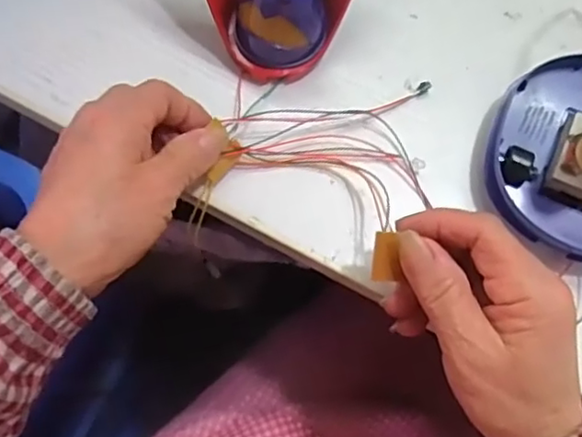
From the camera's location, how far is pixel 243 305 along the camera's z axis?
1022mm

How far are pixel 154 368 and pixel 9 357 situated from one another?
2.569 ft

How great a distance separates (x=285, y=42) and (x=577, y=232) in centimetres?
18.7

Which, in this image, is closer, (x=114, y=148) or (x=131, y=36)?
(x=114, y=148)

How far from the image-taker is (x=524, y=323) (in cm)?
25.9

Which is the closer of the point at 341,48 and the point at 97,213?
the point at 97,213

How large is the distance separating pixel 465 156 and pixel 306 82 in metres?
0.101

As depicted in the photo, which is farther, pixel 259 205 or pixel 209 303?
pixel 209 303

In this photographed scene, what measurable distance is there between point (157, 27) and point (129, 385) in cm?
73.4

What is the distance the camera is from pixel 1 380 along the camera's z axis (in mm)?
237

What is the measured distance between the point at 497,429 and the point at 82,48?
30.2cm

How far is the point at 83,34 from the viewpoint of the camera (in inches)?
14.54

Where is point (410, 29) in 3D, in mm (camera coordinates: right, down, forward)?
(73, -114, 373)

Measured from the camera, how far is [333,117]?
0.346 m

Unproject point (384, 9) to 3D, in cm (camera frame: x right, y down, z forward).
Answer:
(5.8, -12.8, 37.8)

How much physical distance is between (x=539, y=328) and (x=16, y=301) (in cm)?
21.0

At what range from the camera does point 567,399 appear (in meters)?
0.265

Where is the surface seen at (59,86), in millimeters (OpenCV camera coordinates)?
(-133, -76, 356)

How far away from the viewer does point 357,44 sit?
14.62 inches

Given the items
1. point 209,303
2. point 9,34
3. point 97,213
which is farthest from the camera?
point 209,303

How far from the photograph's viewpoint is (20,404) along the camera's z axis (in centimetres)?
25.4

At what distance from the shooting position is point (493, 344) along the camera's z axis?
0.865 feet

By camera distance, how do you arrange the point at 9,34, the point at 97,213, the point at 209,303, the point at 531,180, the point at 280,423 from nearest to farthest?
the point at 97,213
the point at 531,180
the point at 9,34
the point at 280,423
the point at 209,303
